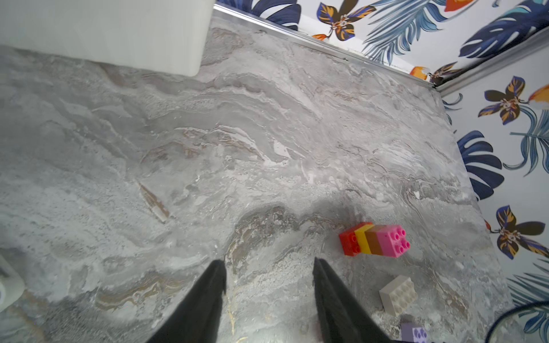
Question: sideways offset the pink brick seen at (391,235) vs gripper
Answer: 6.4 in to the right.

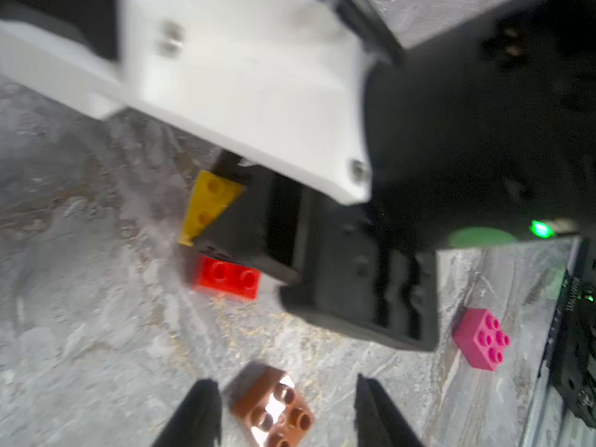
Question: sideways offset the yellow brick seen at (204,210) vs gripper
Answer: 1.6 in to the left.

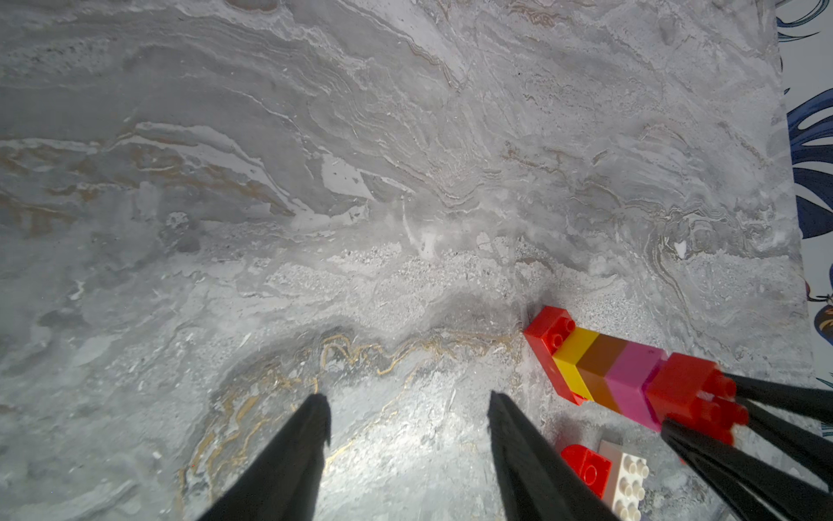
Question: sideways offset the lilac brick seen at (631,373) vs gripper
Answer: 5.1 in to the right.

